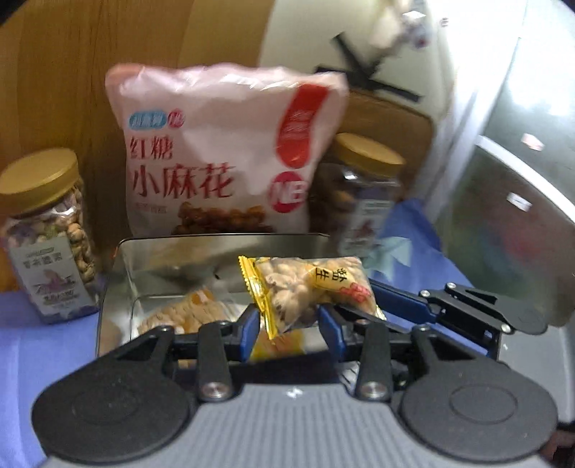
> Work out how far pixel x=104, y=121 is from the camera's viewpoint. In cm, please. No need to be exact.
Approximately 19 cm.
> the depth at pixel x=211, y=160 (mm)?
Pixel x=211, y=160 sits about 212 mm away.
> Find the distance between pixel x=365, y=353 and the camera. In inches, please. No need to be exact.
Its depth is about 3 in.
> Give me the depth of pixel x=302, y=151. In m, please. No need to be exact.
It's roughly 0.26 m from the lens.
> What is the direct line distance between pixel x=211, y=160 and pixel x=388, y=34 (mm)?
They're about 270 mm apart.
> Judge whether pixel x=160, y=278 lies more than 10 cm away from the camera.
yep
